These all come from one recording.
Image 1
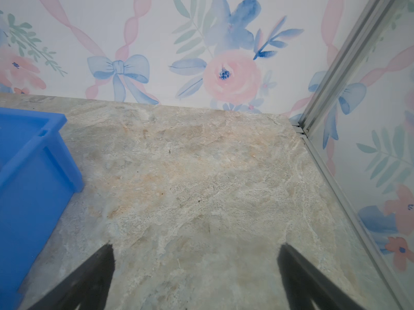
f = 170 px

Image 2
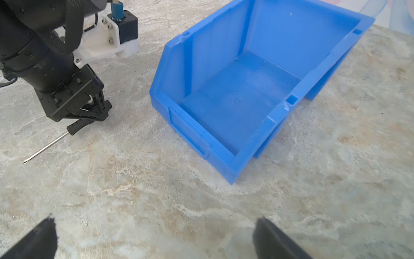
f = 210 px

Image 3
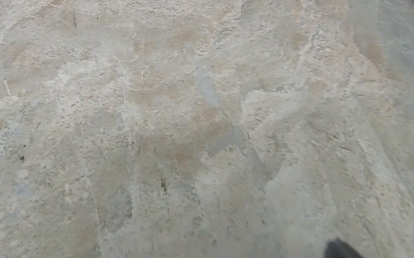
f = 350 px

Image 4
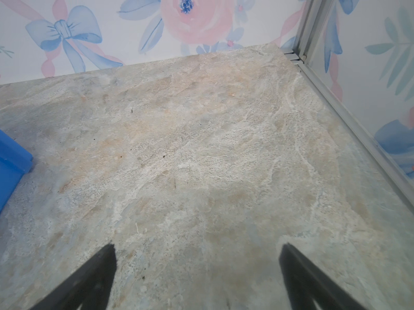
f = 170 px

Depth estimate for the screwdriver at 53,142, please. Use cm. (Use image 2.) 28.8 cm.
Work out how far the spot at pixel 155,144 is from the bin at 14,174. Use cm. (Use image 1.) 21.8 cm.
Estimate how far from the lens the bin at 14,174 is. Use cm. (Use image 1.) 15.6 cm.
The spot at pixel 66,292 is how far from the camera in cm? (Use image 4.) 6.1 cm.
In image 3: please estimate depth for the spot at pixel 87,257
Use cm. 17.6 cm.
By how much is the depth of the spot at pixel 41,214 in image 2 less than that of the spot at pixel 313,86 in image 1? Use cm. 21.9 cm.
